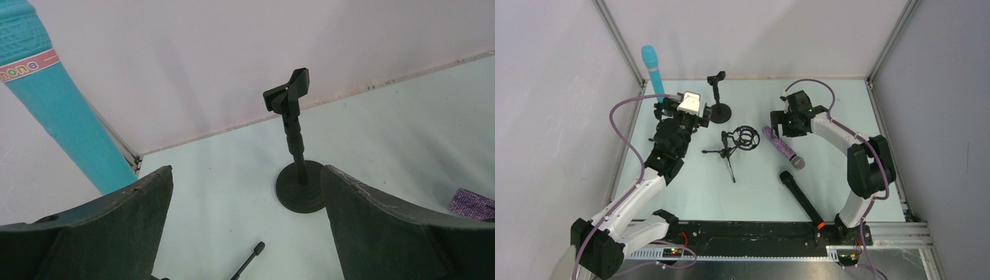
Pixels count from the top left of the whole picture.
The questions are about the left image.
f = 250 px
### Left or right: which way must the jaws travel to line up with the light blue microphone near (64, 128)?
The light blue microphone near (64, 128)? left.

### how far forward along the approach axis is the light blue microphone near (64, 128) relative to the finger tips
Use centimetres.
4.0 cm in the pointing direction.

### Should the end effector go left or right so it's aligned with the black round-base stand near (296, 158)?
From what I can see, right.

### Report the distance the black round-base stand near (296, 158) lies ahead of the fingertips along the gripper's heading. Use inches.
That'd be 6.3 in.

